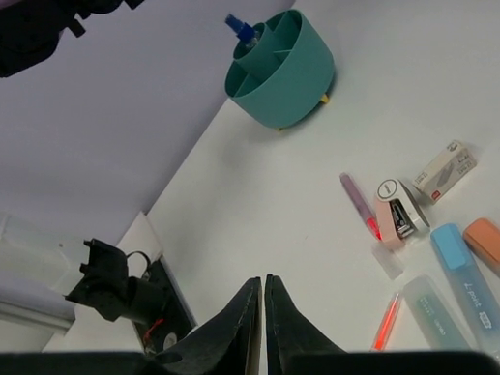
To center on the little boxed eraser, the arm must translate right.
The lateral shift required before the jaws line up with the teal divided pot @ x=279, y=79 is 0.01 meters right.
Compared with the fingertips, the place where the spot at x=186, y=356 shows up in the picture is lower.
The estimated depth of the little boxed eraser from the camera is 0.33 meters.
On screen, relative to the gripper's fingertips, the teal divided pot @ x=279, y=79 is higher.
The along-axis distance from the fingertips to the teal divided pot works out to 0.38 meters.
